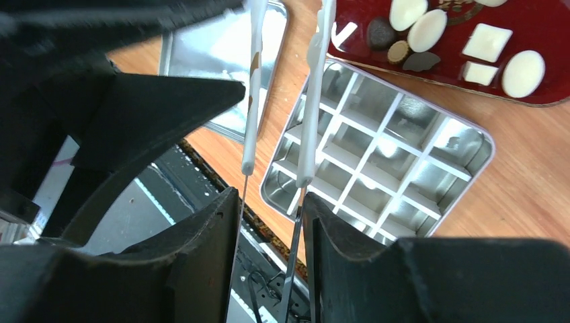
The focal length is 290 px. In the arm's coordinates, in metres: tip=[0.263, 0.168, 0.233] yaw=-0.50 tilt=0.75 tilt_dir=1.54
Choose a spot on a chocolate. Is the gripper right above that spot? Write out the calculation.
Chocolate: at (380, 33)
Spot straight below the gripper: (350, 137)
Error right in the picture: about 0.030 m
Error up in the picture: about 0.108 m
Picture right, in the arm's axes = (cos(yaw), sin(yaw)) = (cos(-0.50), sin(-0.50)) = (0.878, -0.479)
Picture up, in the arm's axes = (-sin(yaw), cos(yaw)) = (0.479, 0.878)
Move = error right * picture right + error up * picture up = 0.030 * (0.878, -0.479) + 0.108 * (0.479, 0.878) = (0.078, 0.080) m
New position = tip + move = (0.263, 0.168) + (0.078, 0.080) = (0.341, 0.248) m
Length of the move = sqrt(0.078^2 + 0.080^2) = 0.112 m
Lined up (within 0.02 m)? 0.112 >= 0.02, so no
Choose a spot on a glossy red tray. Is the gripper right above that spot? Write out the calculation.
Glossy red tray: at (537, 18)
Spot straight below the gripper: (350, 137)
Error right in the picture: about 0.158 m
Error up in the picture: about 0.113 m
Picture right, in the arm's axes = (cos(yaw), sin(yaw)) = (cos(-0.50), sin(-0.50)) = (0.878, -0.479)
Picture up, in the arm's axes = (-sin(yaw), cos(yaw)) = (0.479, 0.878)
Move = error right * picture right + error up * picture up = 0.158 * (0.878, -0.479) + 0.113 * (0.479, 0.878) = (0.193, 0.024) m
New position = tip + move = (0.263, 0.168) + (0.193, 0.024) = (0.456, 0.192) m
Length of the move = sqrt(0.193^2 + 0.024^2) = 0.194 m
Lined up (within 0.02 m)? 0.194 >= 0.02, so no
